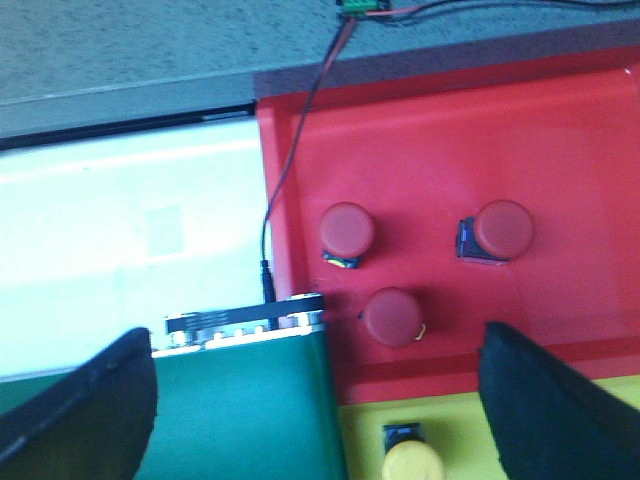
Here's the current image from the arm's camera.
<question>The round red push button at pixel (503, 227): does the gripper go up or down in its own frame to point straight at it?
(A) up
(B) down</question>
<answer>(B) down</answer>
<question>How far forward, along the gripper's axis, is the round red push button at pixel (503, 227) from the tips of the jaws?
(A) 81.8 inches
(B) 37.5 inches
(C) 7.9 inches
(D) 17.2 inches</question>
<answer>(C) 7.9 inches</answer>
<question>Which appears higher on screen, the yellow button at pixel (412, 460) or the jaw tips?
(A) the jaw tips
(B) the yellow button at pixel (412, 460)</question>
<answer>(A) the jaw tips</answer>
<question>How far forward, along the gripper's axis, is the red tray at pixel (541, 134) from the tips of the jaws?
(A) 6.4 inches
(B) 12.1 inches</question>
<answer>(B) 12.1 inches</answer>
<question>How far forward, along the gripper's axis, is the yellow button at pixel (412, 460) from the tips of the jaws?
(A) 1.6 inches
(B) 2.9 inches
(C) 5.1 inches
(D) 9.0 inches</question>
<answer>(C) 5.1 inches</answer>
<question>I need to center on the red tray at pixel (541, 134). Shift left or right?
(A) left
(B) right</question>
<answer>(B) right</answer>
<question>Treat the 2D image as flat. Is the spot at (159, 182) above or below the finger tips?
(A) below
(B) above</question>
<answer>(B) above</answer>
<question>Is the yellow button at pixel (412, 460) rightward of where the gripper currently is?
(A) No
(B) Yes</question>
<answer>(B) Yes</answer>
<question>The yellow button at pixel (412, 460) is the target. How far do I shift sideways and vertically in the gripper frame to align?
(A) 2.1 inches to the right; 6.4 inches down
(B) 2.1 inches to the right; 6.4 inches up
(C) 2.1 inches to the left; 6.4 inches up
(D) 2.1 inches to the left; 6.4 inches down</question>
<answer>(A) 2.1 inches to the right; 6.4 inches down</answer>
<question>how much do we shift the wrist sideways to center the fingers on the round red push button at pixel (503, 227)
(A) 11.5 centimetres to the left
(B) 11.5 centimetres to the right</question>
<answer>(B) 11.5 centimetres to the right</answer>
